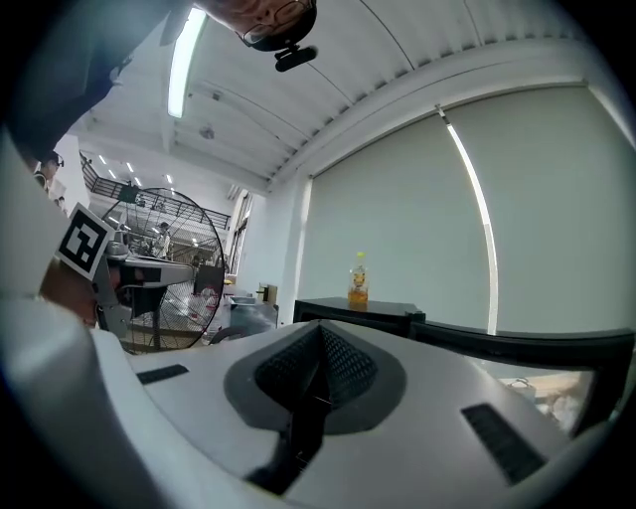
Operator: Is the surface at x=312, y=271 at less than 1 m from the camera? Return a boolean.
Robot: False
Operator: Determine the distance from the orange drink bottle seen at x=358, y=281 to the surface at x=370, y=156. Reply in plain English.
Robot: 1.61 m or so.
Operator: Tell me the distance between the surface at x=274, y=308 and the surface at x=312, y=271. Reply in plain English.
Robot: About 0.67 m apart.
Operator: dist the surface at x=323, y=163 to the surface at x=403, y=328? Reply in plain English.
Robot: 2.30 m or so.
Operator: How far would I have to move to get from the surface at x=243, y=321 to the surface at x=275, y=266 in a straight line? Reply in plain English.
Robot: Roughly 0.89 m in a straight line.
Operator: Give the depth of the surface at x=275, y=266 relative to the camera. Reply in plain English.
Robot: Roughly 2.14 m.
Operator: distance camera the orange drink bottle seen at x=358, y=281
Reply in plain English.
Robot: Roughly 0.60 m.
